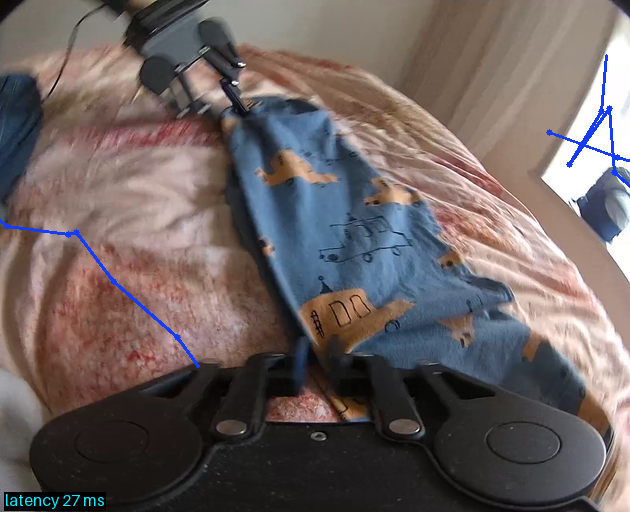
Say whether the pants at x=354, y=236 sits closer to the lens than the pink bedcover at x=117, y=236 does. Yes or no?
No.
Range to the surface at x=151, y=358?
I'd estimate 12.1 cm.
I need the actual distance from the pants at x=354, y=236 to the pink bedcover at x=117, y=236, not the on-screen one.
Just about 17.5 cm.
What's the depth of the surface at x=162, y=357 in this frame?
It's roughly 12.3 cm from the lens.
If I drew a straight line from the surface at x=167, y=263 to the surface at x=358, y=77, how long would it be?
Somewhere around 68.0 cm.
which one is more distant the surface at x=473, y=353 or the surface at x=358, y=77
The surface at x=358, y=77 is the farther one.
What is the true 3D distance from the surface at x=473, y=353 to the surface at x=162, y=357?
Best guess: 18.6 cm.
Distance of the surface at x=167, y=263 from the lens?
The surface at x=167, y=263 sits about 15.9 cm away.
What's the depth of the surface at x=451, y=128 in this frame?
Maybe 164.0 cm.
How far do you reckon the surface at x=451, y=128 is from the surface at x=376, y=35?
Close to 89.9 cm.
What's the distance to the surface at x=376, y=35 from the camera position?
Its depth is about 159.7 cm.
